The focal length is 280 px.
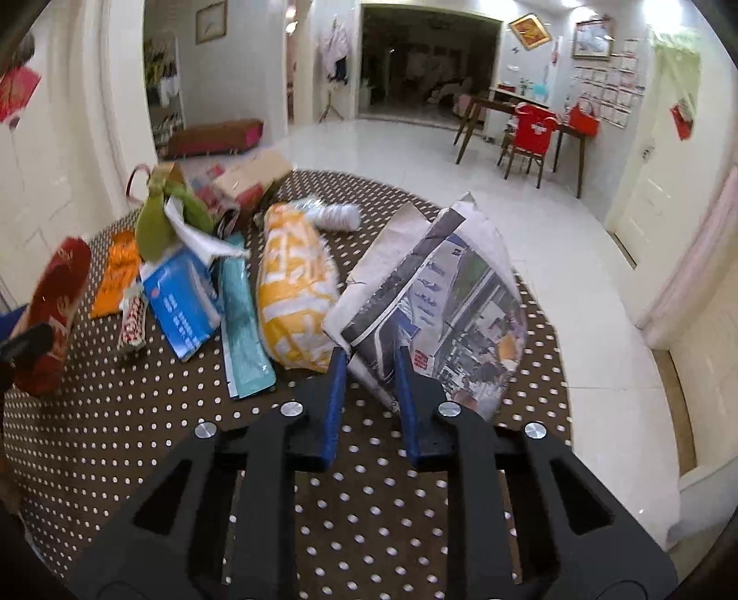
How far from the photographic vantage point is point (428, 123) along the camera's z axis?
3895 mm

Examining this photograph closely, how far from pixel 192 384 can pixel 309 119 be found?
174.45 inches

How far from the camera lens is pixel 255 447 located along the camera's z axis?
6.0cm

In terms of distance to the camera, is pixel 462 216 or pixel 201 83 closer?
pixel 462 216

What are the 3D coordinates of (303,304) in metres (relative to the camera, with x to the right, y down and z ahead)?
(-0.037, 0.011, 0.157)

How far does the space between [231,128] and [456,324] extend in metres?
3.33

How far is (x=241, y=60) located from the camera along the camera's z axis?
2.24 meters

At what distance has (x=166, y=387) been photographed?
14.1 centimetres

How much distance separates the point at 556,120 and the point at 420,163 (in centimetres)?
143.4

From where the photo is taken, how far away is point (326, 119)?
3.98 meters

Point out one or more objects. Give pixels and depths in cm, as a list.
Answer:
- blue-and-white box (185, 305): 17.1 cm
- cardboard box (251, 180): 25.8 cm
- folded newspaper (443, 300): 12.4 cm
- teal packet (242, 327): 17.5 cm
- yellow-and-white bag (295, 286): 16.2 cm

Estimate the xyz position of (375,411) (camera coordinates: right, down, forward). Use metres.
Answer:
(0.003, 0.071, 0.150)

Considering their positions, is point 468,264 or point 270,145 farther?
point 270,145

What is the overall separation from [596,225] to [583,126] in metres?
1.08

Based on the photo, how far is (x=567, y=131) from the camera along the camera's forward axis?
2.06 metres

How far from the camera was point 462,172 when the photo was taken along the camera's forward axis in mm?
2434

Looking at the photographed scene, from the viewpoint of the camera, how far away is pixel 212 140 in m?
2.61

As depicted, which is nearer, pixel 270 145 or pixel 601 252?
pixel 601 252
